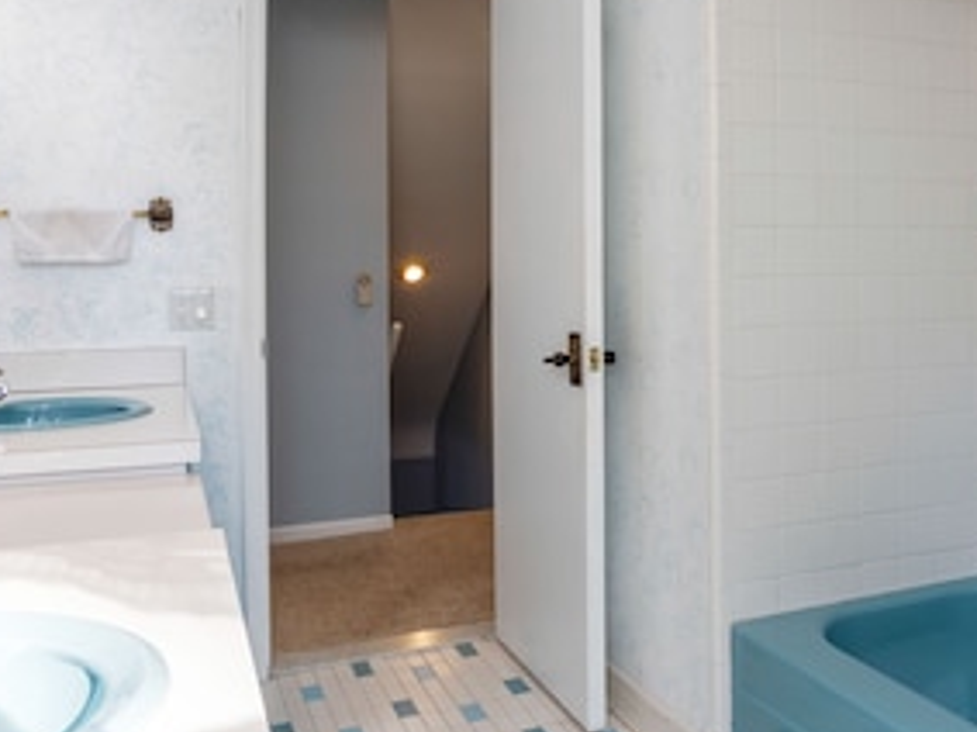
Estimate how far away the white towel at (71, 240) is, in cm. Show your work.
Edge pixels: (10, 236), (134, 236)
Real span ~ 31.0 cm
Span in pixels = 134 - 10 = 124 px
Focal length ~ 1090 px
Depth = focal length * real span / span in pixels = 1090 * 31.0 / 124 = 272.5 cm
